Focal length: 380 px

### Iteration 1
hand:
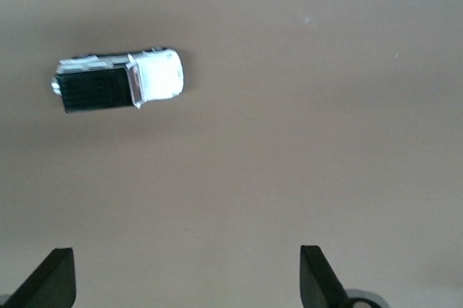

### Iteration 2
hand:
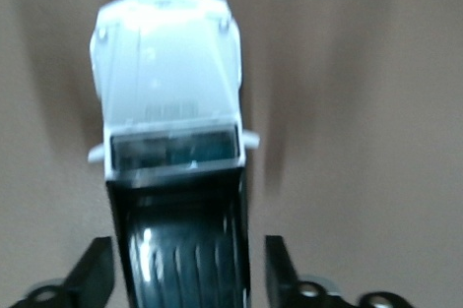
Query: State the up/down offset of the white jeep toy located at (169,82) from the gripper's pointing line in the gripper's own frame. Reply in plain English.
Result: For the arm to point straight at the white jeep toy located at (169,82), its up/down shift in the gripper's own frame is 7.4 centimeters up.
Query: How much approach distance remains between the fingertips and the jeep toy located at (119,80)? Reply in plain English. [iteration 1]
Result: For the fingertips to be even with the jeep toy located at (119,80), the arm must advance 22.6 centimeters.
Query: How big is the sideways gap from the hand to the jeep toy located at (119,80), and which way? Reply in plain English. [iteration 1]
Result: The lateral move that lines the hand up with the jeep toy located at (119,80) is 8.5 centimeters to the left.
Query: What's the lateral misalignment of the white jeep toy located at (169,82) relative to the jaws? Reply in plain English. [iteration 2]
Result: The sideways correction needed to align the end effector with the white jeep toy located at (169,82) is 0.4 centimeters to the left.
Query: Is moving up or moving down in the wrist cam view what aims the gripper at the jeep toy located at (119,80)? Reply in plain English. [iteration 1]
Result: Per the wrist feed, pointing the jaws at the jeep toy located at (119,80) needs a move up.
